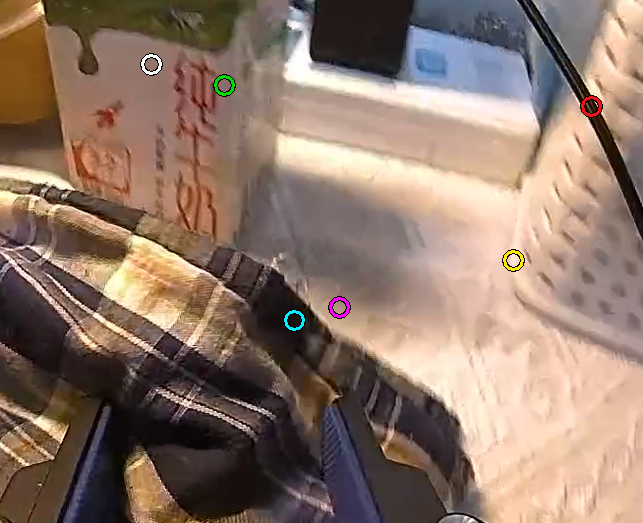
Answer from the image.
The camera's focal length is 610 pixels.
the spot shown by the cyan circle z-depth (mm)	124
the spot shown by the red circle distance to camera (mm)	146
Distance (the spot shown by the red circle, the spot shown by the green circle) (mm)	98
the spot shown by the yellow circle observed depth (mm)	203
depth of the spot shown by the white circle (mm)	154
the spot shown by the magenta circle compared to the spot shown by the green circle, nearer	spot shown by the green circle
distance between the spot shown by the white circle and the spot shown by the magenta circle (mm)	90
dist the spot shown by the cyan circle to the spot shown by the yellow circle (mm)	108
